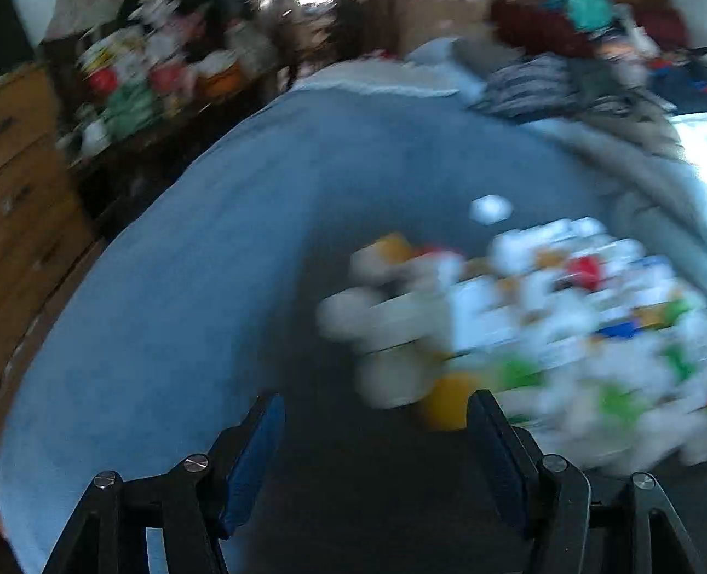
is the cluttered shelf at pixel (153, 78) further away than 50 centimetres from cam yep
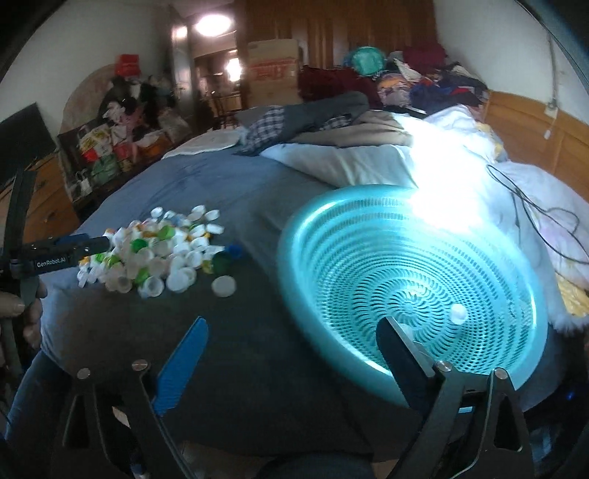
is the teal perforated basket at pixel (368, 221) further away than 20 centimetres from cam yep
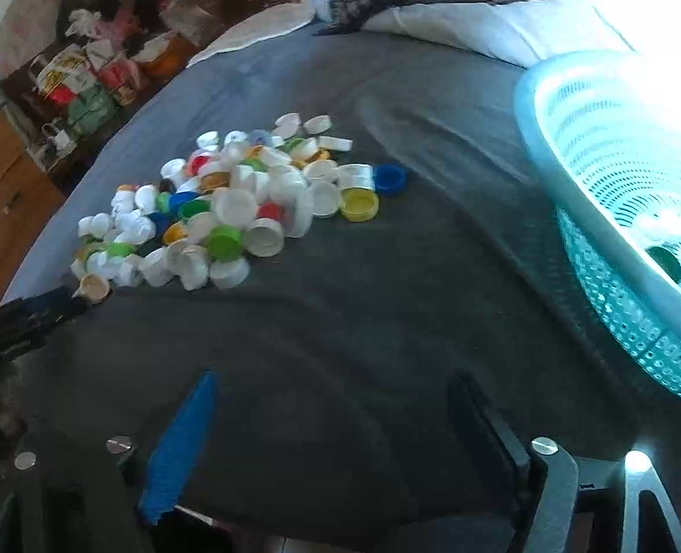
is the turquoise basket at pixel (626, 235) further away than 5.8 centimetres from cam yep
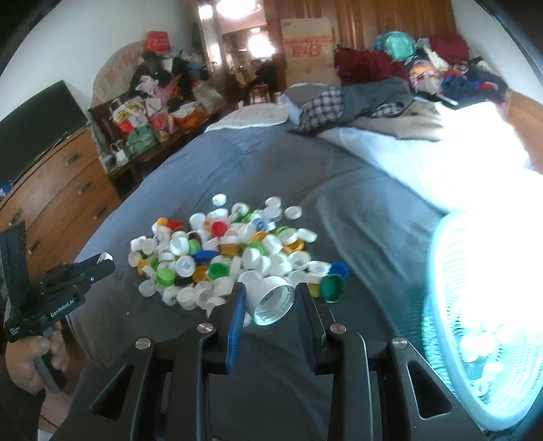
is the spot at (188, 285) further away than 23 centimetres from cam yep
